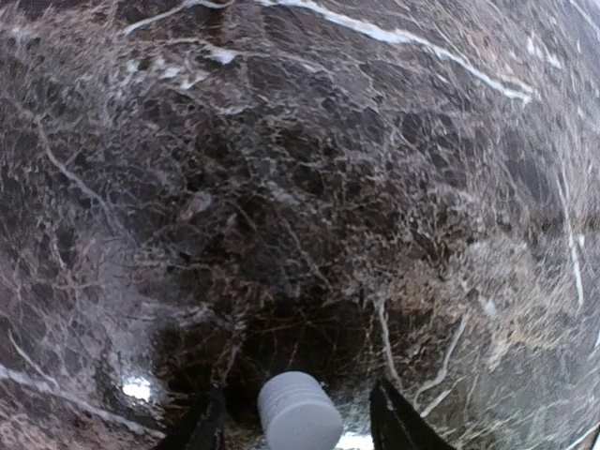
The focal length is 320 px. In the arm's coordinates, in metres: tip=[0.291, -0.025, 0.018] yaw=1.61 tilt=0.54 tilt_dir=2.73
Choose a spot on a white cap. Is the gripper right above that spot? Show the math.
White cap: pixel (301, 419)
Going straight down, the gripper lands at: (299, 396)
Offset right in the image ≈ -0.003 m
Offset up in the image ≈ -0.001 m
Image right, in the arm's axes = (cos(yaw), sin(yaw)) = (cos(1.61), sin(1.61)) = (-0.039, 0.999)
Image up, in the arm's axes = (-sin(yaw), cos(yaw)) = (-0.999, -0.039)
Move = offset right × image right + offset up × image up = -0.003 × (-0.039, 0.999) + (-0.001) × (-0.999, -0.039) = (0.001, -0.003) m
Target = tip + move = (0.291, -0.025) + (0.001, -0.003) = (0.292, -0.028) m
Distance to move = √(0.001² + (-0.003)²) = 0.003 m
Lined up (within 0.02 m)? 0.003 < 0.02, so yes
